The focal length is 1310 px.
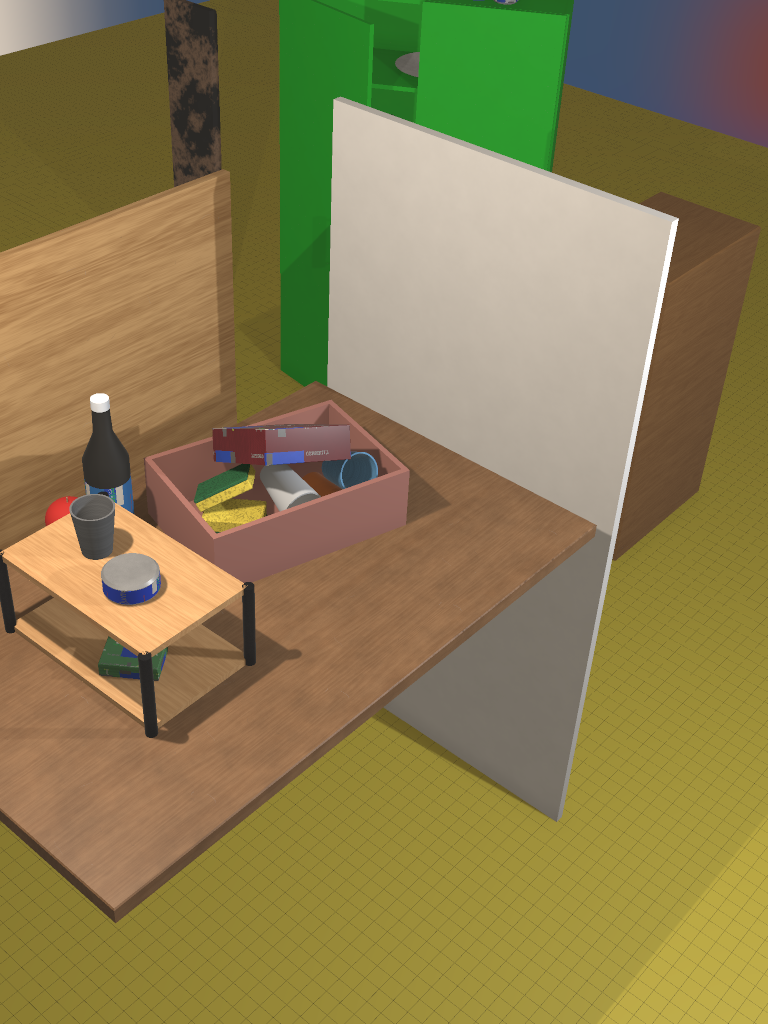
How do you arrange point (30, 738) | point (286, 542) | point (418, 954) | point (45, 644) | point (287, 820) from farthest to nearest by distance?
1. point (287, 820)
2. point (418, 954)
3. point (286, 542)
4. point (45, 644)
5. point (30, 738)

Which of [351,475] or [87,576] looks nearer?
[87,576]

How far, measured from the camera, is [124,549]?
78.89 inches

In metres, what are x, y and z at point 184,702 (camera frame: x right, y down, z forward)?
(-0.298, 0.284, 1.952)

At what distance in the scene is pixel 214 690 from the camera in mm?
1991

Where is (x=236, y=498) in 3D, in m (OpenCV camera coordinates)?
(-0.268, -0.024, 2.373)

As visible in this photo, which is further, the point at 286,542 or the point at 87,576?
the point at 286,542

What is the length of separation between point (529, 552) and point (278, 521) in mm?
454

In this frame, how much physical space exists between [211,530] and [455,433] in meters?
0.653

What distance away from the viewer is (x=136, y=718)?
6.325 ft

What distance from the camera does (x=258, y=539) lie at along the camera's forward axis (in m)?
2.148

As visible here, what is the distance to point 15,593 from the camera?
2.146 meters

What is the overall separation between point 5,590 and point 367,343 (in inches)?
37.09

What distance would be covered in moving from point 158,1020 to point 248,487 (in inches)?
41.60

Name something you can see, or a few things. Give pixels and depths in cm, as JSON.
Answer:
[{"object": "cup", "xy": [286, 486], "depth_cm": 224.4}]

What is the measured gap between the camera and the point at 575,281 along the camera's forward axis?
2213mm

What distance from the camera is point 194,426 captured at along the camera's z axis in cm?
287.4

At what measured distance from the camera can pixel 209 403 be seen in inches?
113.36
